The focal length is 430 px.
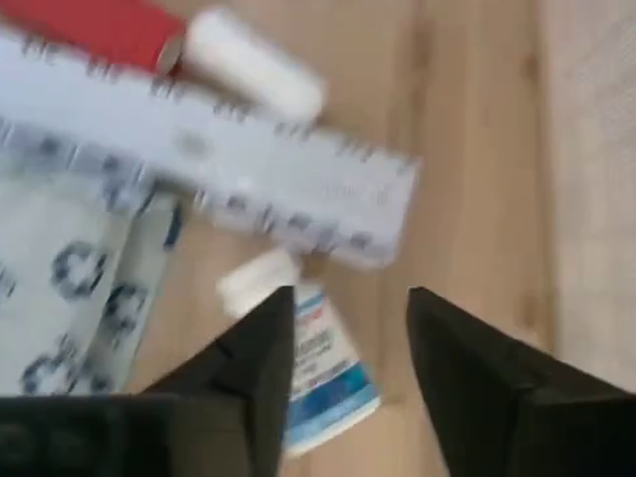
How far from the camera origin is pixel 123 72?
206 mm

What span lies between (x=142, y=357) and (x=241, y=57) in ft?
0.513

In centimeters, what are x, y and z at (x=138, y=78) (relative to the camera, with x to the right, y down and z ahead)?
(-8.6, -7.7, 20.6)

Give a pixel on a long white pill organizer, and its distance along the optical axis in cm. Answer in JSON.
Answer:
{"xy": [191, 146], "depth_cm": 20.5}

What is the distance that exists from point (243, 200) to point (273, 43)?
101 millimetres

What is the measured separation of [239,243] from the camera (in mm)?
225

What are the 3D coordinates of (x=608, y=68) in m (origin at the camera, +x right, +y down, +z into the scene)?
(0.138, -0.081, 0.202)

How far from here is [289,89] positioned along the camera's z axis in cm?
21.1

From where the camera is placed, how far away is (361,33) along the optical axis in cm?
24.9

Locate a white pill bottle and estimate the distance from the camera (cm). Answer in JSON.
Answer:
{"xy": [325, 374], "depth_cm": 18.3}

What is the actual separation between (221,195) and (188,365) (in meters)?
0.145

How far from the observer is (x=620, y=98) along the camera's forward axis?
19.2cm

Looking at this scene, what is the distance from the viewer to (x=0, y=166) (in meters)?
0.172

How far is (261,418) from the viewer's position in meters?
0.068

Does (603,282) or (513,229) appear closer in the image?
(603,282)

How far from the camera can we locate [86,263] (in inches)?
6.93

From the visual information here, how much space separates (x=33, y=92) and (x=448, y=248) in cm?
22.1

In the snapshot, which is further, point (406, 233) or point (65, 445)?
point (406, 233)
